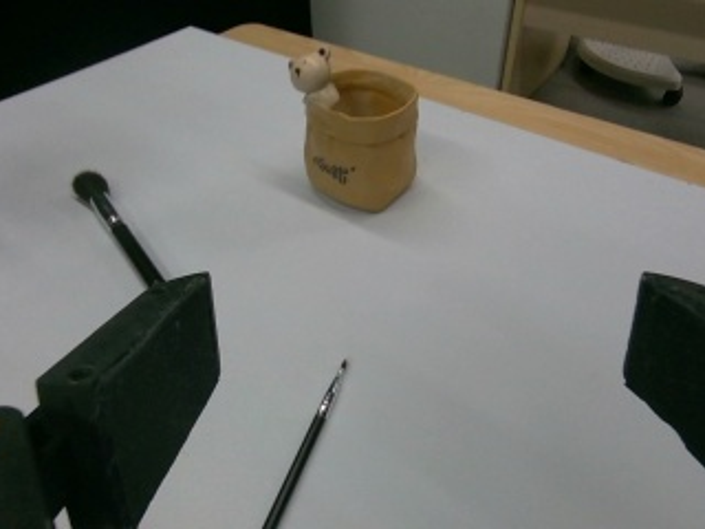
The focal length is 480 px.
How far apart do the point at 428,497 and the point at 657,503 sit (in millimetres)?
101

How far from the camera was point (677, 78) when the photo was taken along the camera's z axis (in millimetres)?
1554

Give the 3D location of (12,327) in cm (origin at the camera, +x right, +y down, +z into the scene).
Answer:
(-20.4, 3.8, 29.7)

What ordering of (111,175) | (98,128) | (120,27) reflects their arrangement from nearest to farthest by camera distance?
(111,175), (98,128), (120,27)

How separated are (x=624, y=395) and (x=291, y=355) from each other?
178mm

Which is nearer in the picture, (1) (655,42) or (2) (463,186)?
(2) (463,186)

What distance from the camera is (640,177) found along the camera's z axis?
0.37 m

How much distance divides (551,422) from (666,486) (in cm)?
5.4

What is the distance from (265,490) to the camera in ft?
0.72

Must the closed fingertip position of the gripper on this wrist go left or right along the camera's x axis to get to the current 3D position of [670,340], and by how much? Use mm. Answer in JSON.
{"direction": "right", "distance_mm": 43}

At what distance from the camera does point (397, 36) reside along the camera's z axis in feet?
5.00

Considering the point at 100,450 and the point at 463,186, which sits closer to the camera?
the point at 100,450

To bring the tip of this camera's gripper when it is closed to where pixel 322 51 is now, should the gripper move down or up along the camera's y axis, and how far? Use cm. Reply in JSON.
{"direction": "up", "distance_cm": 14.4}

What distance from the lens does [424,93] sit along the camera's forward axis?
52.1 cm

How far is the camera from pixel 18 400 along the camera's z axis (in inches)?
10.30

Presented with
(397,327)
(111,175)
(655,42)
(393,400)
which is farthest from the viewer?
(655,42)

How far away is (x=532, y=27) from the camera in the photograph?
1387 millimetres

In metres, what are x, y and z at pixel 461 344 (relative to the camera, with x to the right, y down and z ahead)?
(0.062, 0.046, 0.269)

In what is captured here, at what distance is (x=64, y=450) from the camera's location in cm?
6.4

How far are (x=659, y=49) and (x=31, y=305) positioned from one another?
4.863ft

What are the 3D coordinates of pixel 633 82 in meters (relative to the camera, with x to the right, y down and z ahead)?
(0.995, -0.644, 1.629)

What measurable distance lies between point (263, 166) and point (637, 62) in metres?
1.74

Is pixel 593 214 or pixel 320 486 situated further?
pixel 593 214

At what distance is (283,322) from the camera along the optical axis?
287mm

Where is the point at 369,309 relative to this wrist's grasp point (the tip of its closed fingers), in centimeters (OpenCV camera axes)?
(-0.4, 2.1, 17.9)

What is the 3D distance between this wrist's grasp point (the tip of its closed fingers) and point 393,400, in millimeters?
150

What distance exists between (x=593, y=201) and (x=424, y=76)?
0.931 ft
